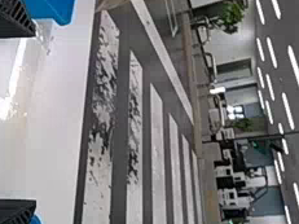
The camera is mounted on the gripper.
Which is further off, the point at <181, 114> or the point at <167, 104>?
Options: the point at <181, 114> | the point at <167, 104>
the point at <181, 114>
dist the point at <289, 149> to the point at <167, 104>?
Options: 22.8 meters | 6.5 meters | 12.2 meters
6.5 meters
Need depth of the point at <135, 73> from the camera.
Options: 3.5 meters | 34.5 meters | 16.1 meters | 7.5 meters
3.5 meters
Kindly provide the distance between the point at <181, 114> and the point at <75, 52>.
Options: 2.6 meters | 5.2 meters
5.2 meters
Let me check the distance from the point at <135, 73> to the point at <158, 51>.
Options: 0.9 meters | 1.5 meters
1.5 meters
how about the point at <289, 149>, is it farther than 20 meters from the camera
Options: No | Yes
No
